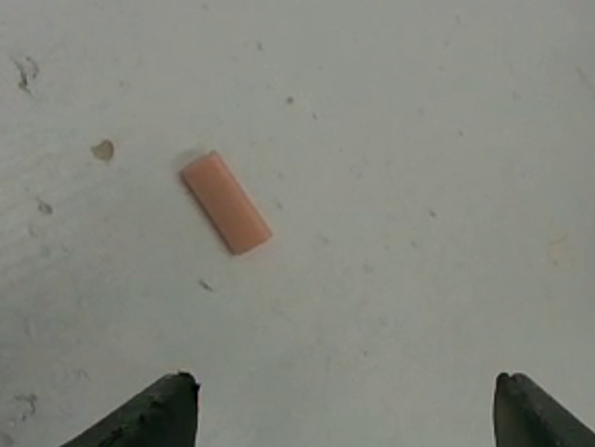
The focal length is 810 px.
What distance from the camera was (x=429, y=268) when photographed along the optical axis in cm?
30.0

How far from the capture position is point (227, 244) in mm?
245

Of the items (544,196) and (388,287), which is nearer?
(388,287)

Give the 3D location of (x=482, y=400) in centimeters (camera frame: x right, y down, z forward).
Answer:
(7.2, 6.9, 30.4)

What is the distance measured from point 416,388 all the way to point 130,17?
0.506 feet

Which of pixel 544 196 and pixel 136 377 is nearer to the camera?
pixel 136 377

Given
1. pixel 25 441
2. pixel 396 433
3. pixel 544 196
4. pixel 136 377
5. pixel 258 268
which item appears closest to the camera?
pixel 25 441

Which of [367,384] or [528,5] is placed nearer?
[367,384]

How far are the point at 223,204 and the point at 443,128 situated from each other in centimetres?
11.8

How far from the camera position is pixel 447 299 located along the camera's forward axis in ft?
0.99

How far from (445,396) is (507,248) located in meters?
0.08

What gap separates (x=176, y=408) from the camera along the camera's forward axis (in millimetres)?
131

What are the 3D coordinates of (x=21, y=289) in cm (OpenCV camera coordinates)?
(-6.7, 1.6, 20.6)

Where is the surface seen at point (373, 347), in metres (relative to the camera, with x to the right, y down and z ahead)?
(0.027, 0.043, 0.274)

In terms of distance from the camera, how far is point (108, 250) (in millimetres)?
222

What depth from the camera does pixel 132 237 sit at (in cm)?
22.8

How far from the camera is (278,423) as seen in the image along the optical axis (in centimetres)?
24.4

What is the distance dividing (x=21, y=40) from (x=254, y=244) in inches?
3.28

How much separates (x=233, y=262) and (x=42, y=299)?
0.06 m

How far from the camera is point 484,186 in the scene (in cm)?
33.2

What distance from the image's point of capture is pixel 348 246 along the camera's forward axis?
0.910 ft

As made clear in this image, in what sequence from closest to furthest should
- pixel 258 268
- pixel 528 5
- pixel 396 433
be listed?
pixel 258 268
pixel 396 433
pixel 528 5

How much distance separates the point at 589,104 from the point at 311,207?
0.21 meters
